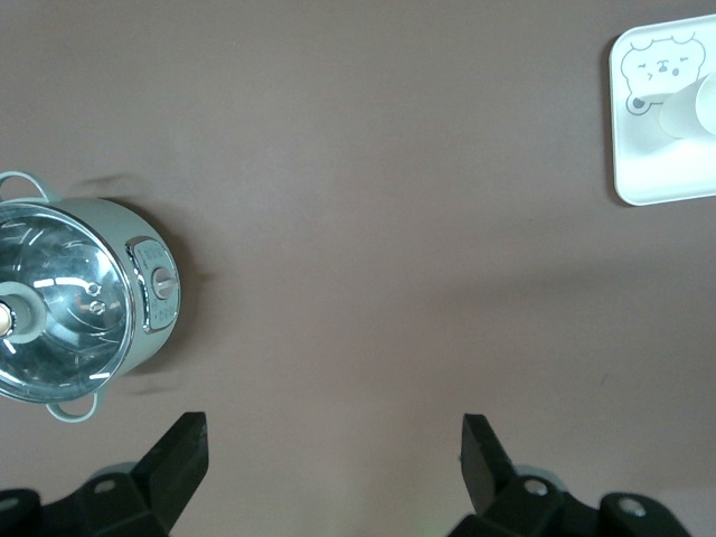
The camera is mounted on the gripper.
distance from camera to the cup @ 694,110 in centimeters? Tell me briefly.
Approximately 50 centimeters.

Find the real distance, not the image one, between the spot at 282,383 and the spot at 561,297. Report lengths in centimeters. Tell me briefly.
Looks like 42 centimeters.

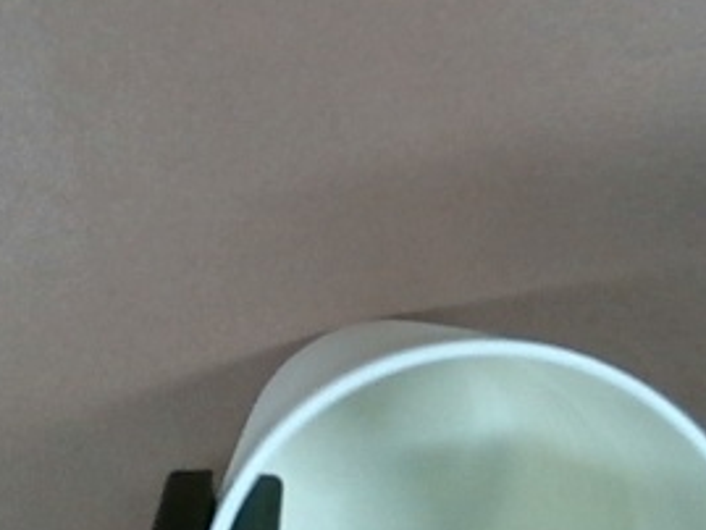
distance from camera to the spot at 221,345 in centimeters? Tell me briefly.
Approximately 20 centimeters.

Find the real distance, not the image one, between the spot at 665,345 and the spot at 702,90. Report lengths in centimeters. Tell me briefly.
Looks like 5 centimeters.

